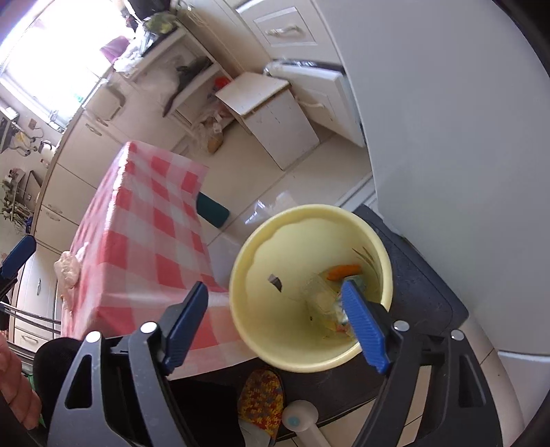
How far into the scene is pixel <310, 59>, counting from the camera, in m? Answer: 0.375
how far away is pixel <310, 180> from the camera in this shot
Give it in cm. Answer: 63.3
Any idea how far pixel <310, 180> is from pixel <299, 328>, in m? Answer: 0.437
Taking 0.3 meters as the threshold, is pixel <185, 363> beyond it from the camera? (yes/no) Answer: No
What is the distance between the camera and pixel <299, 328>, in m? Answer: 0.362
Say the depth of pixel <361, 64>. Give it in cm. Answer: 12.9
